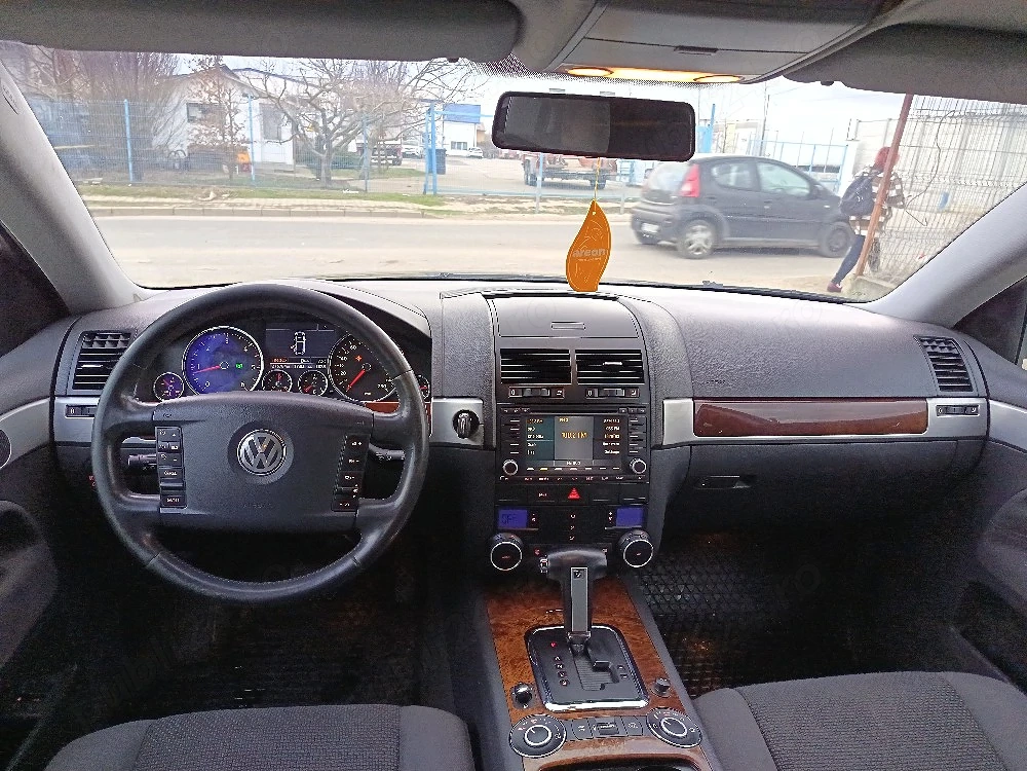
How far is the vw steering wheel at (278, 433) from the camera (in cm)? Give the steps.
Opposite edges: (91, 443), (429, 443)
Real span ≈ 41.8 cm
Span in pixels = 429 − 91 = 338 px
Focal length ≈ 710 px
Depth = focal length × real span / span in pixels = 710 × 41.8 / 338 = 87.8 cm
